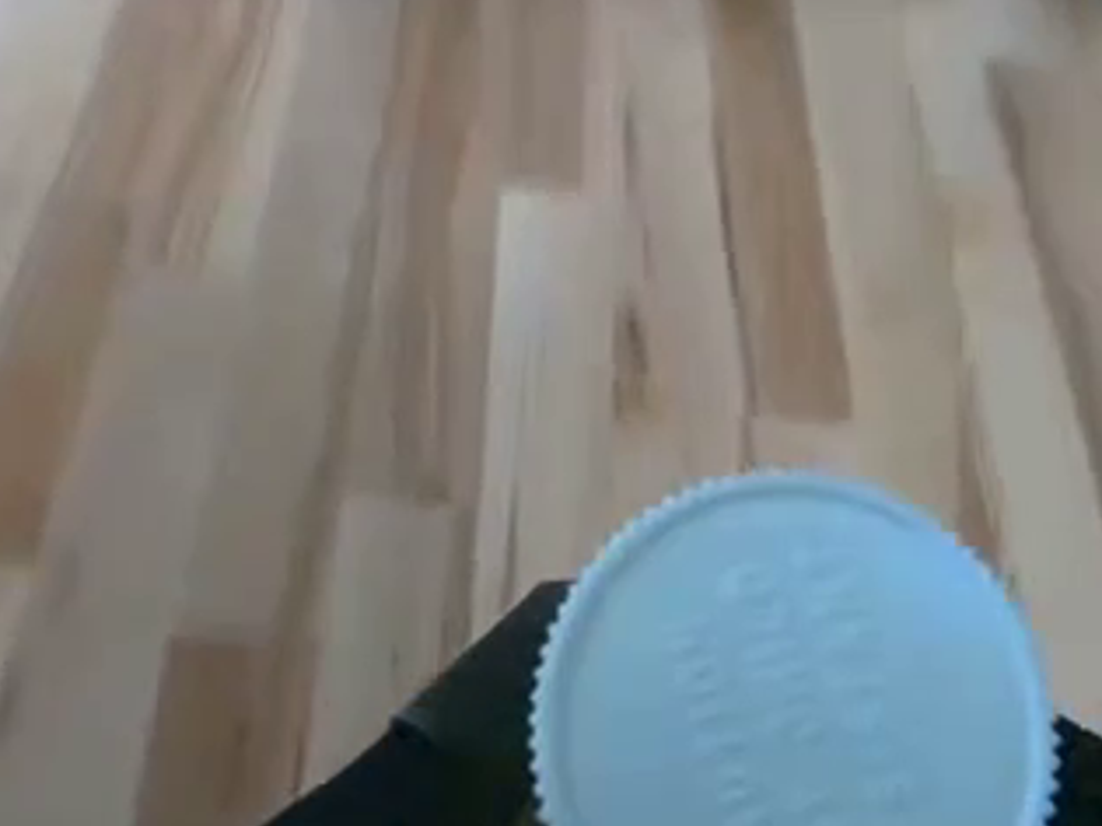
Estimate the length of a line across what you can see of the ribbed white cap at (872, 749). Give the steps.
Real size ≈ 2.8 cm
Opposite edges: (534, 712), (1055, 770)
Apparent size = √((1055 − 534)² + (770 − 712)²) = 524 px
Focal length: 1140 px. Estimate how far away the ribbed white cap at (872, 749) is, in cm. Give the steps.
Depth = focal length × real size ÷ apparent size = 1140 × 2.8 ÷ 524 = 6.1 cm
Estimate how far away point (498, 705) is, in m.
0.077
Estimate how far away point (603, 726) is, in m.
0.061
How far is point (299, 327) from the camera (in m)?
0.398
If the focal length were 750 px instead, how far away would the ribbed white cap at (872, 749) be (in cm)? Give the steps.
Depth = focal length × real size ÷ apparent size = 750 × 2.8 ÷ 524 = 4.0 cm
